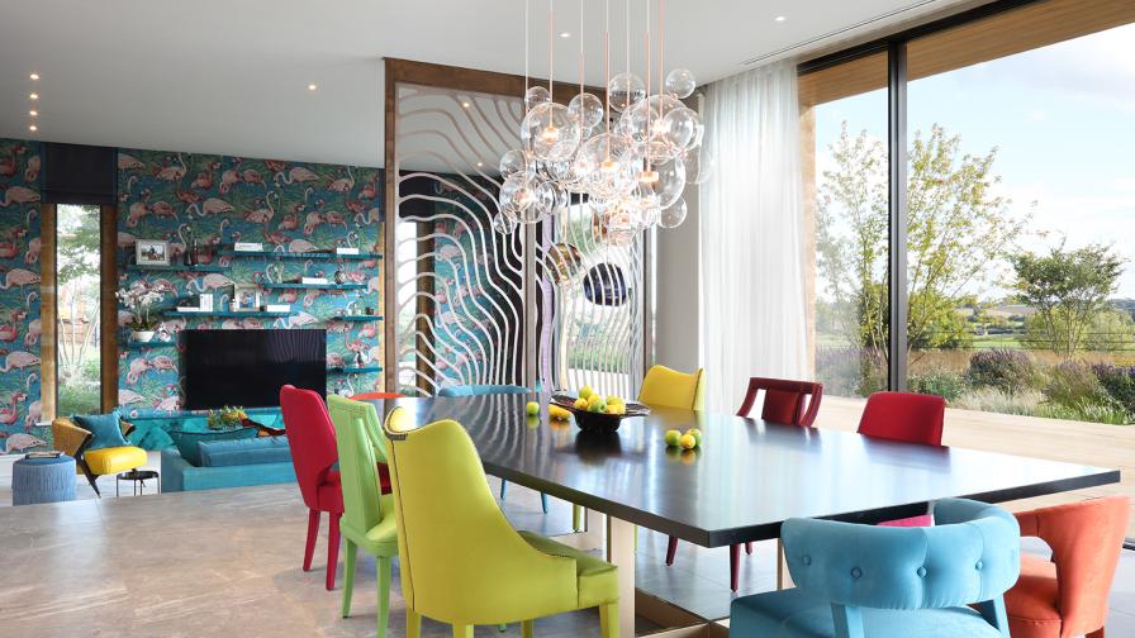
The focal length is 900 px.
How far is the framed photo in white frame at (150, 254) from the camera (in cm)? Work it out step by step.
Edge pixels: (135, 252), (170, 252)
Physical size ~ 37.3 cm
Size in pixels = 170 - 135 = 35 px
Distance = focal length * physical size / size in pixels = 900 * 37.3 / 35 = 959.1 cm
